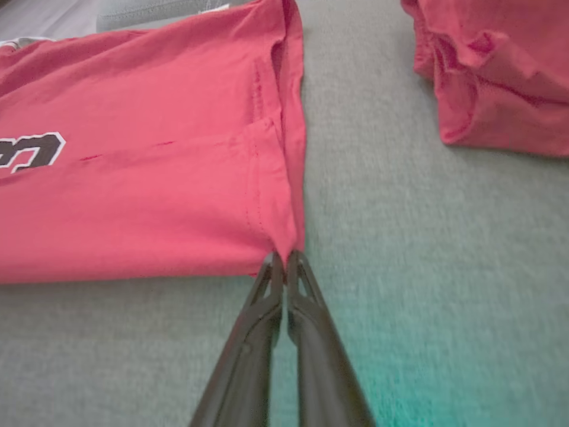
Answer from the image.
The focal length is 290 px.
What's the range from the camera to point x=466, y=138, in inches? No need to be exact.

~6 in.

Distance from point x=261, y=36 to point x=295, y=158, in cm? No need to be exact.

~12 cm.

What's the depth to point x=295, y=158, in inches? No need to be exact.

~6 in.

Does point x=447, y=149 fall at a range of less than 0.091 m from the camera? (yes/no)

No.

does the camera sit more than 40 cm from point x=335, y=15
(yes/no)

No.

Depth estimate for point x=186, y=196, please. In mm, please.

~133 mm.

